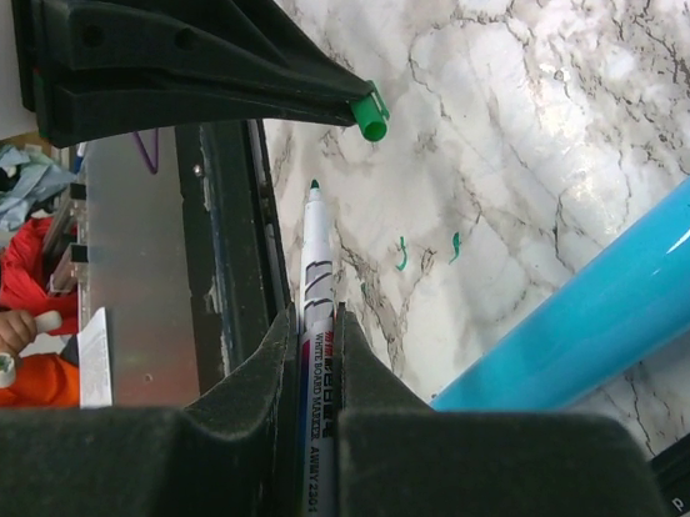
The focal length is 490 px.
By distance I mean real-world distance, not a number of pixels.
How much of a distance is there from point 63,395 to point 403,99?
1.054 meters

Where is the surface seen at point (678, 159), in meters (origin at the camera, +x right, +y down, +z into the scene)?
(0.115, -0.034, 0.168)

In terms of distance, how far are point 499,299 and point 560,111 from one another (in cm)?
8.3

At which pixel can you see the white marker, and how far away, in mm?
(315, 271), 145 mm

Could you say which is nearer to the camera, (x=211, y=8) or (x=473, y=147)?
(x=211, y=8)

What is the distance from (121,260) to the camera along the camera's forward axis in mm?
654

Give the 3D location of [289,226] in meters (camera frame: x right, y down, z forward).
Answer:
(-0.040, -0.023, 0.353)

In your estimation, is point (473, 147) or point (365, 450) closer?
point (365, 450)

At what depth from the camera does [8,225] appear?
1862mm

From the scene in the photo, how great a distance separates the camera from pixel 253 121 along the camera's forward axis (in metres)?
0.426

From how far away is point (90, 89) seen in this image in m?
0.176

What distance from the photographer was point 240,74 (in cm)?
19.6

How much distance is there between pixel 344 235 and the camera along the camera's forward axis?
0.304 meters

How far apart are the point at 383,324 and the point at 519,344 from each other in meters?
0.105

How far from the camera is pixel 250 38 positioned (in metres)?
0.210

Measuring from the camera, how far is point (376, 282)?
0.917 feet

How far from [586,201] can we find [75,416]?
7.71 inches

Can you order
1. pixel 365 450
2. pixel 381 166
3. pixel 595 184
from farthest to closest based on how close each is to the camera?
pixel 381 166
pixel 595 184
pixel 365 450
